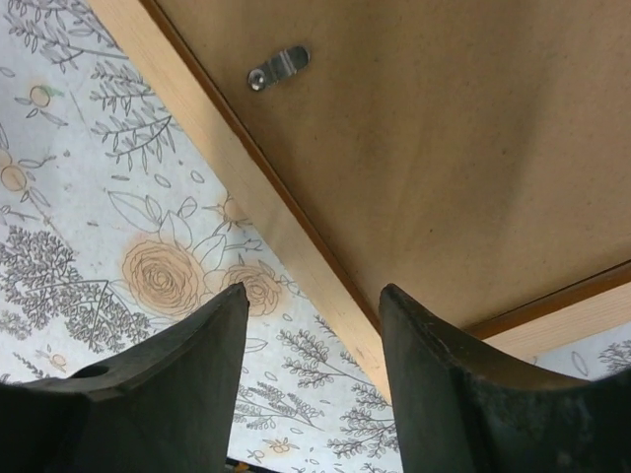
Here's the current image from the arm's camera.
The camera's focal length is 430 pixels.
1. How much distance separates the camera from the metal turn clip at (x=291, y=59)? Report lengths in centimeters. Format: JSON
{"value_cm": 13.4}
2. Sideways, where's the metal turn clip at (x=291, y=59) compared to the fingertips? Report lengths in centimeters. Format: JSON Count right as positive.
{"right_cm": -0.7}
